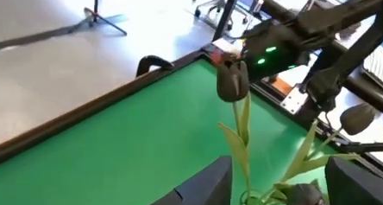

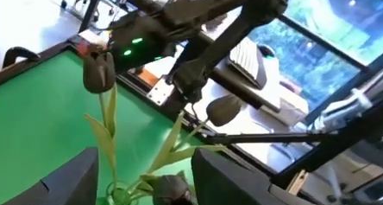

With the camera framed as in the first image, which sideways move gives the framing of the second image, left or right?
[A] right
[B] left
A
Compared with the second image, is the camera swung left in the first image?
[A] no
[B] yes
B
